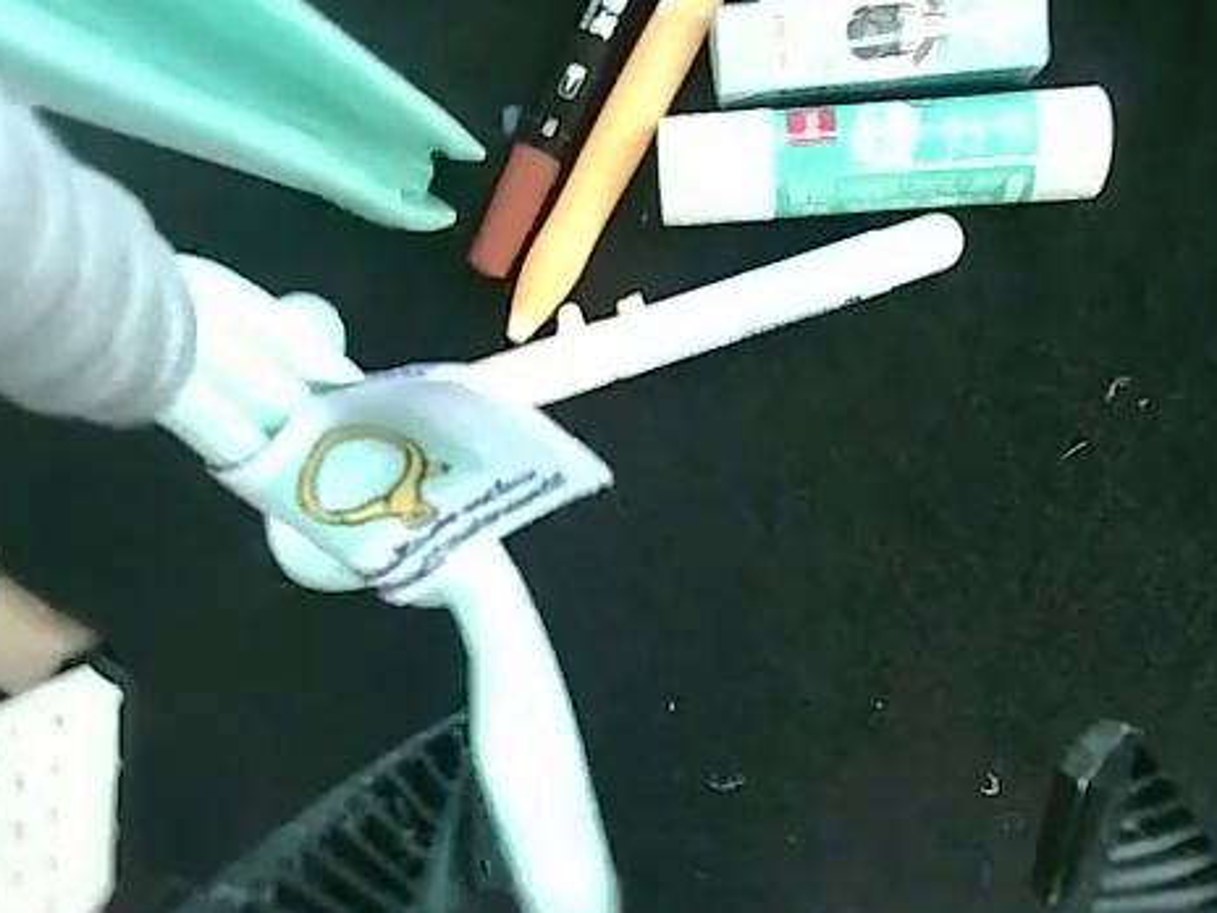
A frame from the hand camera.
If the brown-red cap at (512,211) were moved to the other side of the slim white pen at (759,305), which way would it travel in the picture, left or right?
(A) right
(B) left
(A)
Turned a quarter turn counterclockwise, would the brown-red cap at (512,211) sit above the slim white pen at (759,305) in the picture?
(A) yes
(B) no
(B)
